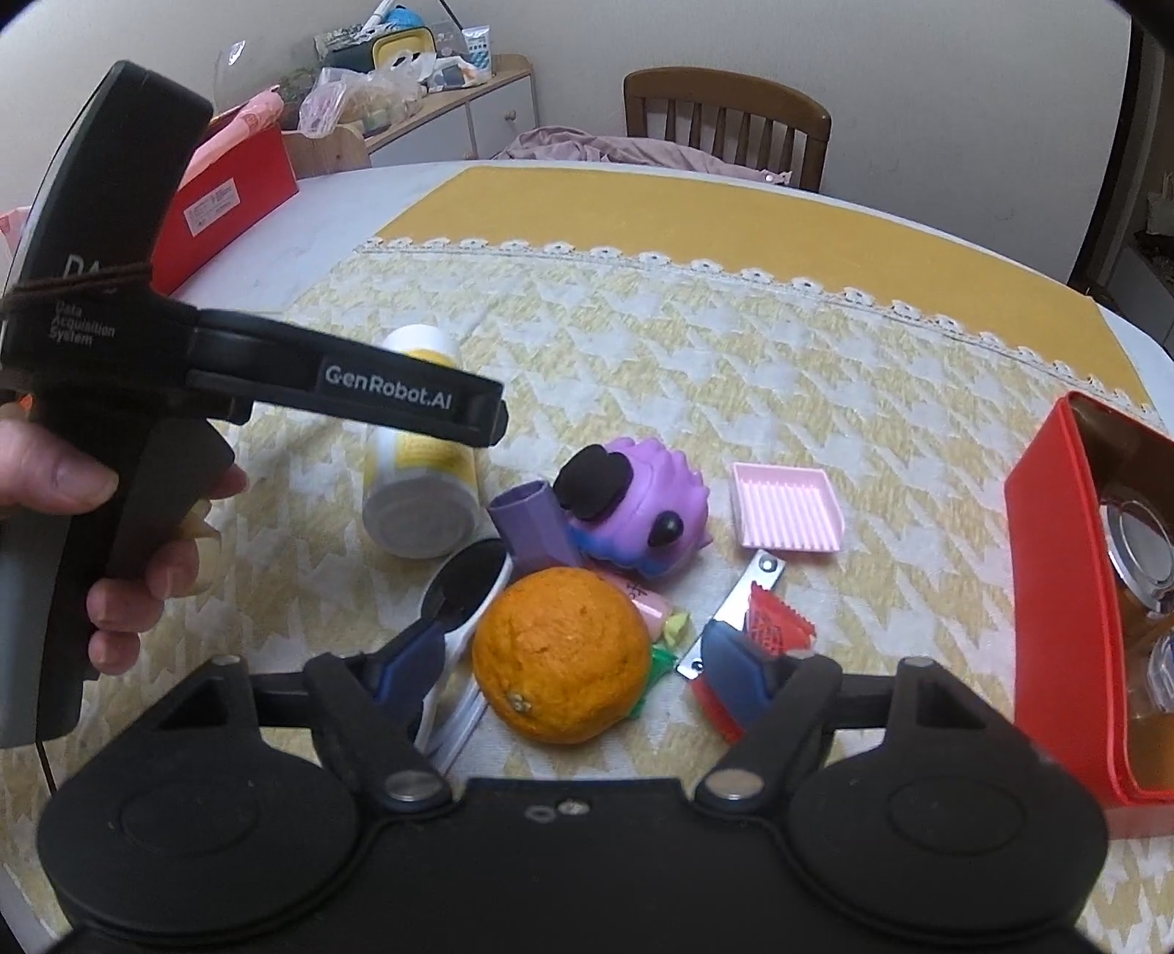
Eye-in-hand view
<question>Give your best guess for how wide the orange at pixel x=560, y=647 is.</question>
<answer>Approx. 50 mm.</answer>
